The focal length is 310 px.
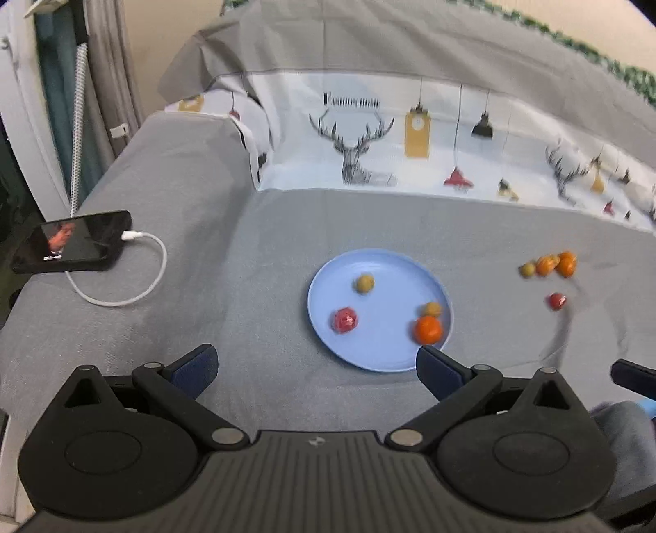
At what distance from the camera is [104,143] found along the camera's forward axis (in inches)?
25.65

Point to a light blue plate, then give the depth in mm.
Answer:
(390, 349), 383 mm

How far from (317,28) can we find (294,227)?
0.463m

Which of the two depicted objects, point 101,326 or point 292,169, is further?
point 292,169

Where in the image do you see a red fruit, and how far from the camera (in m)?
(345,320), 0.388 m

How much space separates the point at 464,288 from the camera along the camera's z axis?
1.499 ft

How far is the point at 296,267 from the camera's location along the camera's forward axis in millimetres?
474

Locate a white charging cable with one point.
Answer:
(141, 294)

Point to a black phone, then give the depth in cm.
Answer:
(78,241), 24.5 cm

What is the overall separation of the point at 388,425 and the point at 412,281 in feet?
0.727

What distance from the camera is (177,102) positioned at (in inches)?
23.08

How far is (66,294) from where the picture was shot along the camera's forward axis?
21.6 cm

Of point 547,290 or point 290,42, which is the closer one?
point 547,290

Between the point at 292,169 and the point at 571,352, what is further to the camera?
the point at 292,169

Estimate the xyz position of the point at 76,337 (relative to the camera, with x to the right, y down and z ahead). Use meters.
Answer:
(-0.211, 0.055, 0.199)

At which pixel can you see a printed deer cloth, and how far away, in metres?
[369, 152], 0.667 metres

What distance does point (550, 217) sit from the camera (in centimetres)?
60.0

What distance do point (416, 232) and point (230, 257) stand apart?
0.331m

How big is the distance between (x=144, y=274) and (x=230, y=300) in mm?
167

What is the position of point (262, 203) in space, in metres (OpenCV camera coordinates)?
(-0.113, -0.138, 0.579)

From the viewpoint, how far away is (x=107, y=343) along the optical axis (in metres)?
0.213

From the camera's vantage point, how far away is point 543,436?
5.0 centimetres
